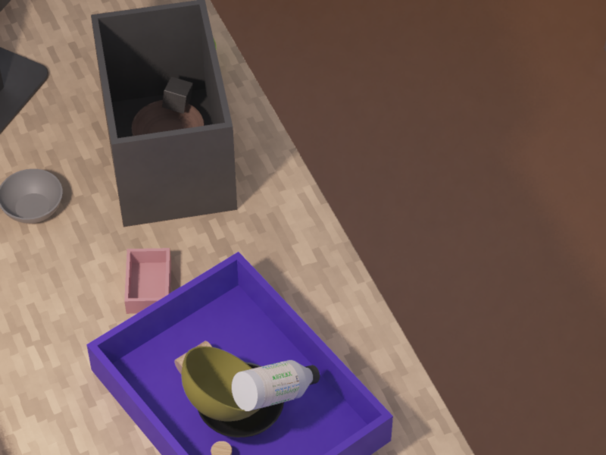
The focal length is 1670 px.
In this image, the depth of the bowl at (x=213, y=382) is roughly two hundred sixty-six centimetres.
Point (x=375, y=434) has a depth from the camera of two hundred fifty-seven centimetres.
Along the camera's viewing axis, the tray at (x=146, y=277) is two hundred eighty-two centimetres out.
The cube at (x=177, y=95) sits two hundred ninety-eight centimetres from the camera.
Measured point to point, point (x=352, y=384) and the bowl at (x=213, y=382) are twenty-two centimetres apart.
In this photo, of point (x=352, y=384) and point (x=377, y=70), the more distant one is point (x=377, y=70).
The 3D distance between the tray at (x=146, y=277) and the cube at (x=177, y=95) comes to thirty-six centimetres.
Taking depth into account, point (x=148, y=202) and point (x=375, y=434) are fifty-nine centimetres apart.
